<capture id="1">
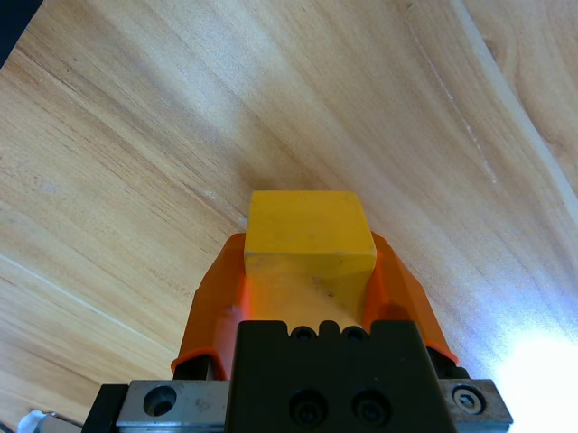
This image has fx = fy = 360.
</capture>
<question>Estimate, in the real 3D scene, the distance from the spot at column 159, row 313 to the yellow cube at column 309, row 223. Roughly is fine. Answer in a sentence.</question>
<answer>The distance separating the spot at column 159, row 313 and the yellow cube at column 309, row 223 is roughly 12 centimeters.</answer>
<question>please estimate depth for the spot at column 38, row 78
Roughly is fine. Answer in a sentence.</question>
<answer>The distance between the lens and the spot at column 38, row 78 is 13 centimeters.</answer>
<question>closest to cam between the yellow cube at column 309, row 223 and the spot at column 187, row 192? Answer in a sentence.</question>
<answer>When the yellow cube at column 309, row 223 and the spot at column 187, row 192 are compared by distance to the camera, the closer is the yellow cube at column 309, row 223.</answer>
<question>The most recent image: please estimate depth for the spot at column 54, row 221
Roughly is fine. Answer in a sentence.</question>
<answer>Seen from the camera, the spot at column 54, row 221 lies at a depth of 16 centimeters.</answer>
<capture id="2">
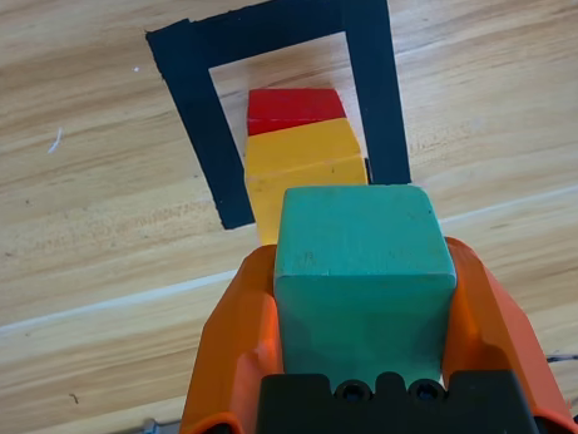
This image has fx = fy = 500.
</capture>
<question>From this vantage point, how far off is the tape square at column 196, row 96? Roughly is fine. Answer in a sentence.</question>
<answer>Measured from the camera, the tape square at column 196, row 96 is 23 centimeters away.</answer>
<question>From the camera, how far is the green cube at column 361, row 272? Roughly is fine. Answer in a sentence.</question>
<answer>The green cube at column 361, row 272 has a depth from the camera of 11 centimeters.</answer>
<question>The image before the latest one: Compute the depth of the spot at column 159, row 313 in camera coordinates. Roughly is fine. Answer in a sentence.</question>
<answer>The camera sees the spot at column 159, row 313 at a depth of 20 centimeters.</answer>
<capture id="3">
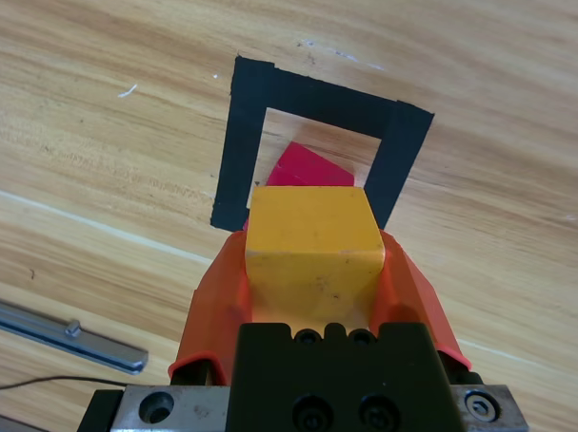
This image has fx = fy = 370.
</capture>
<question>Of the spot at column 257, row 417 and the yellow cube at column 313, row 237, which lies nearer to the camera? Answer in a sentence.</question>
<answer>For the spot at column 257, row 417 versus the yellow cube at column 313, row 237, closer to the camera is the spot at column 257, row 417.</answer>
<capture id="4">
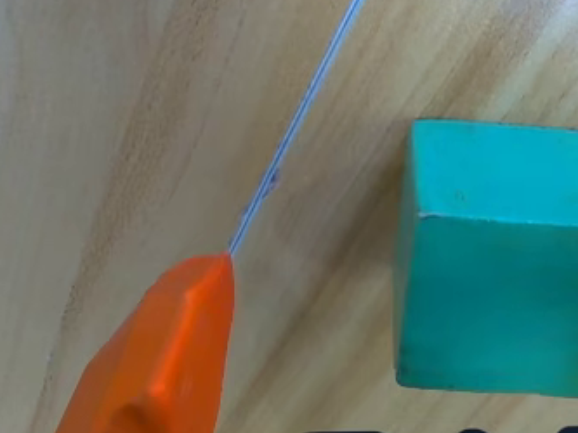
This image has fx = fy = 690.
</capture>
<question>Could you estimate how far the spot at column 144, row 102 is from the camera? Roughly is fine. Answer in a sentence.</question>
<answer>The z-distance from the camera to the spot at column 144, row 102 is 15 centimeters.</answer>
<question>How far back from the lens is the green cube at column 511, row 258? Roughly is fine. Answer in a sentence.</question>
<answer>The camera is separated from the green cube at column 511, row 258 by 11 centimeters.</answer>
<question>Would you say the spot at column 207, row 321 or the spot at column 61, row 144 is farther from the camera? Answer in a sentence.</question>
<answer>Of the spot at column 207, row 321 and the spot at column 61, row 144, the more distant from the viewpoint is the spot at column 61, row 144.</answer>
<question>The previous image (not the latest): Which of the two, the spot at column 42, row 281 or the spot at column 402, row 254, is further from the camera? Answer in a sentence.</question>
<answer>Between the spot at column 42, row 281 and the spot at column 402, row 254, the more distant from the lens is the spot at column 42, row 281.</answer>
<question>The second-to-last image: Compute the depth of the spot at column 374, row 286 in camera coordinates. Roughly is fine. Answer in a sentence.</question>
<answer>From the lens, the spot at column 374, row 286 is about 12 centimeters away.</answer>
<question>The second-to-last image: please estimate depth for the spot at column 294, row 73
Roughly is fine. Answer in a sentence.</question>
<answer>From where the picture was taken, the spot at column 294, row 73 is about 19 centimeters away.</answer>
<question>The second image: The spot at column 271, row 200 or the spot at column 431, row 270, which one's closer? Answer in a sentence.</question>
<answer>For the spot at column 431, row 270 versus the spot at column 271, row 200, closer to the camera is the spot at column 431, row 270.</answer>
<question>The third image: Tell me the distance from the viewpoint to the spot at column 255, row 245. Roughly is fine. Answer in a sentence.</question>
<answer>The depth of the spot at column 255, row 245 is 12 centimeters.</answer>
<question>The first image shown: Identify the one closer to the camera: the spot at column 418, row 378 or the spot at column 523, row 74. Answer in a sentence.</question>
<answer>Of the spot at column 418, row 378 and the spot at column 523, row 74, the shallower in depth is the spot at column 418, row 378.</answer>
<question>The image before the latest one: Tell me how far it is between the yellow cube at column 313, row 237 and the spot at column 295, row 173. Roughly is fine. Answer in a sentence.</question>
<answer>In the real scene, the yellow cube at column 313, row 237 and the spot at column 295, row 173 are separated by 7 centimeters, point to point.</answer>
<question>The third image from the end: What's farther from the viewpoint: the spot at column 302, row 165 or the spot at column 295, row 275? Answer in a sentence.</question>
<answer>Comparing how far the spot at column 302, row 165 and the spot at column 295, row 275 are from the camera, the farther is the spot at column 302, row 165.</answer>
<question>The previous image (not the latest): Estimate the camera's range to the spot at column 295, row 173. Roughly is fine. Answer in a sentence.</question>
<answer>Looking through the camera, the spot at column 295, row 173 is about 19 centimeters away.</answer>
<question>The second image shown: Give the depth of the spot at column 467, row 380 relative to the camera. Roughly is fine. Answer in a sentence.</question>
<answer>The z-distance from the camera to the spot at column 467, row 380 is 8 centimeters.</answer>
